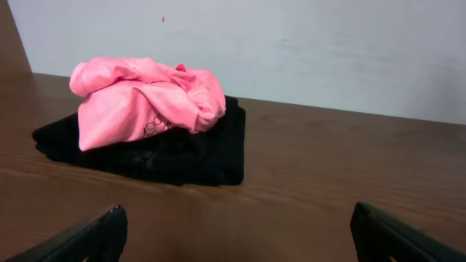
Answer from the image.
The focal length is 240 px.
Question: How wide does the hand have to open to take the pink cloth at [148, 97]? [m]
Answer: roughly 0.10 meters

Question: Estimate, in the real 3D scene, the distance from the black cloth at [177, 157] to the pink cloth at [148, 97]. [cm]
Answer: roughly 9 centimeters

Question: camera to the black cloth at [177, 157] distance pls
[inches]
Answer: roughly 13 inches

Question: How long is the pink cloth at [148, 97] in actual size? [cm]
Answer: roughly 21 centimeters

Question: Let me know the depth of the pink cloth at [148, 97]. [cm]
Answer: roughly 28 centimeters

